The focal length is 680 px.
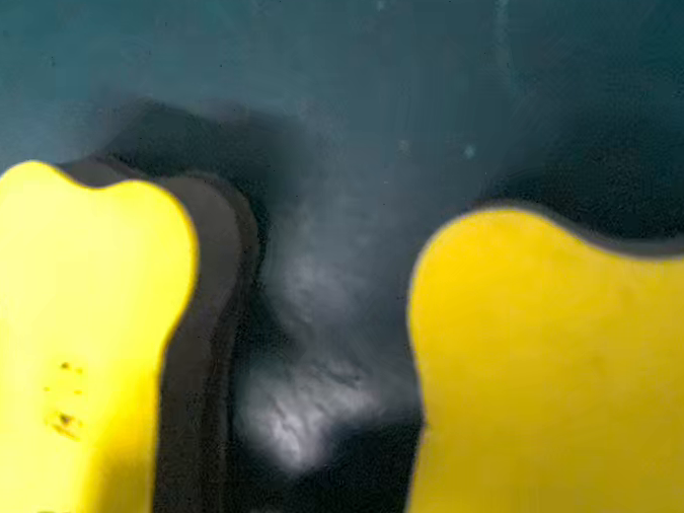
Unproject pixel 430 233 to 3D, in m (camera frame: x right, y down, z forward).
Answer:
(0.011, -0.003, 0.100)

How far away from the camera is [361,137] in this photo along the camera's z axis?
0.329ft

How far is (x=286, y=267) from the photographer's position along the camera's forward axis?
0.106 metres

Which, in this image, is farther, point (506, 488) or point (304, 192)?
point (304, 192)

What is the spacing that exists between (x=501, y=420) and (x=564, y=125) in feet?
0.114

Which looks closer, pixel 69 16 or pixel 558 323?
pixel 558 323

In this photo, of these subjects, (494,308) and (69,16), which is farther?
(69,16)

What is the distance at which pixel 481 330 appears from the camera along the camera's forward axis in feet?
0.269

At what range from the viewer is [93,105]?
0.110 meters

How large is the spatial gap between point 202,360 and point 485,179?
0.044 metres

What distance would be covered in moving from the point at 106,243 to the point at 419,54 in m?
0.048

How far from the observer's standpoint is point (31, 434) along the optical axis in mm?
95

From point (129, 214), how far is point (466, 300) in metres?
0.041

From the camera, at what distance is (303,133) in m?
0.102

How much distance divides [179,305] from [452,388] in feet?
0.106

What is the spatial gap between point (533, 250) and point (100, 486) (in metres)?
0.061

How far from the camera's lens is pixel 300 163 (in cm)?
10.3

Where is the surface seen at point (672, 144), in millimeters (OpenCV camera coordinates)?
(36, -13, 92)

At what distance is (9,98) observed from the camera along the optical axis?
11.5 centimetres

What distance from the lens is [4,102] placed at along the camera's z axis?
0.378 ft

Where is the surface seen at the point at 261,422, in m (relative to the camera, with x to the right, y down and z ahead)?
(-0.013, 0.024, 0.111)
